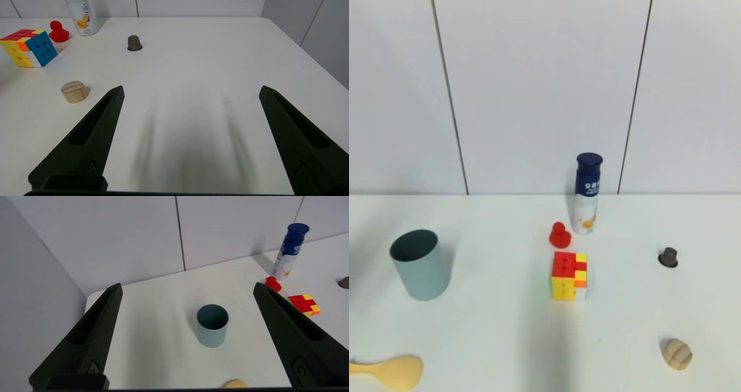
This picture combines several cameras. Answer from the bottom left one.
the spot at pixel (5, 261) or the spot at pixel (341, 313) in front:
spot at pixel (5, 261)
the spot at pixel (325, 223) depth estimate (cm):
64.4
line length the spot at pixel (211, 367) to the spot at pixel (5, 261) (cm):
50.9
foreground pick, the spot at pixel (311, 262) vs the spot at pixel (91, 207):
spot at pixel (91, 207)
